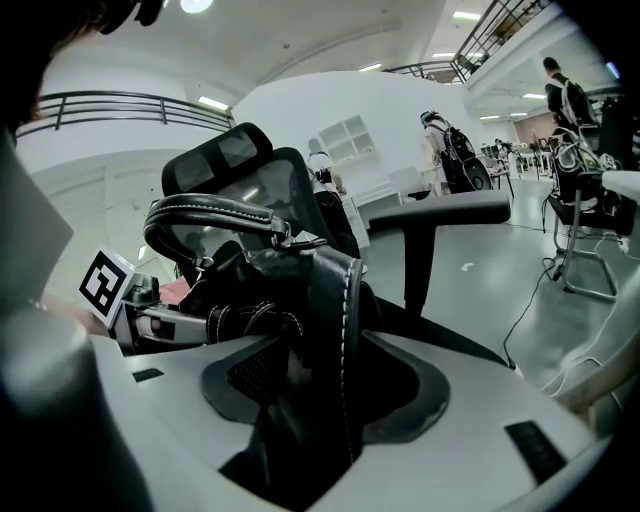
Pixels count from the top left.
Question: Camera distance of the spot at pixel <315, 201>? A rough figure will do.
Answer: 44 centimeters

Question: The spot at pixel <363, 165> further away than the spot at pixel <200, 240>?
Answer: yes

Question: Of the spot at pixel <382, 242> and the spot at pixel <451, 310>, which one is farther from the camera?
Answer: the spot at pixel <382, 242>

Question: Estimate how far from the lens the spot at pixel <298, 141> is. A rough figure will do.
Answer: 205 centimeters

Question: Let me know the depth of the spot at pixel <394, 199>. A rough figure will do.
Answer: 189 centimeters

